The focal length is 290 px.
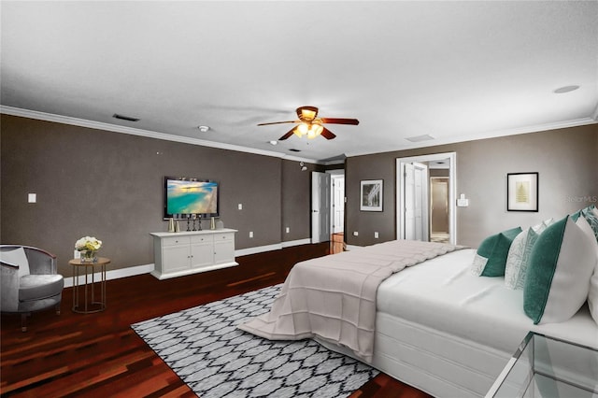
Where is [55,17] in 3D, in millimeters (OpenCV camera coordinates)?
(-1634, -1220, 1918)

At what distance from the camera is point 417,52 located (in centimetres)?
237

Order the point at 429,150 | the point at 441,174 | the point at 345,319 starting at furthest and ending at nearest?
1. the point at 441,174
2. the point at 429,150
3. the point at 345,319

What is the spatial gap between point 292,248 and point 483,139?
479cm

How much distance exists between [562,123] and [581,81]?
184 cm

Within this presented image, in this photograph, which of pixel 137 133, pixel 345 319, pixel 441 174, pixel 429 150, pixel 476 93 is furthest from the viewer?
pixel 441 174

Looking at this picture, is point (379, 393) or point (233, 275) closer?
point (379, 393)

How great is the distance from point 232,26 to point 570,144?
17.0 feet

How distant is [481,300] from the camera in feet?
5.69

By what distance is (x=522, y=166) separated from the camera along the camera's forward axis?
4746 mm

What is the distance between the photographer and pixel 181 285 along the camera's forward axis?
4.24 m

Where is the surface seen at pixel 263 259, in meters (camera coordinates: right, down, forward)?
(-0.74, 1.27, 6.03)

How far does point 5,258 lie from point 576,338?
4.61m

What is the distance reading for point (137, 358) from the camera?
2.26 m

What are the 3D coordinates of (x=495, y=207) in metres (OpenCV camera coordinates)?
(3.46, 0.16, 5.03)

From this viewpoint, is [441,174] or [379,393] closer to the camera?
[379,393]

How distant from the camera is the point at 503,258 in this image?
84.8 inches

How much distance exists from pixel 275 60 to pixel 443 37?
4.39 feet

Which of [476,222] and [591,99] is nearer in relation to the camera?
[591,99]

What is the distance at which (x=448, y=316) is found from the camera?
1.69 m

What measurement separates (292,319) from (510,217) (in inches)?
175

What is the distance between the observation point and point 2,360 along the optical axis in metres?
2.24

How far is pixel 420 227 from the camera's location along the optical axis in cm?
722
